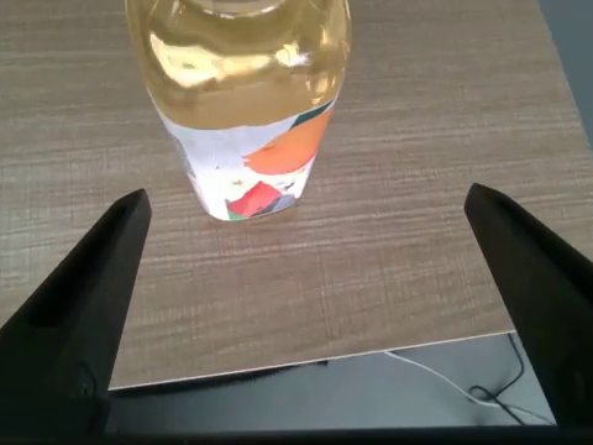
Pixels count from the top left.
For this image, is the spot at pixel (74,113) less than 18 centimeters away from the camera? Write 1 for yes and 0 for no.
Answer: 0
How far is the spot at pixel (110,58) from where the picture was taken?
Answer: 26.2 centimeters
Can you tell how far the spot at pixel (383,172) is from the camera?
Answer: 26.9 centimeters
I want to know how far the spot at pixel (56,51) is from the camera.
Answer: 26.0 centimeters
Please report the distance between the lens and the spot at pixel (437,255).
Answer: 26.3 centimeters
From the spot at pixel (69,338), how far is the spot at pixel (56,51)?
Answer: 25.9 centimeters
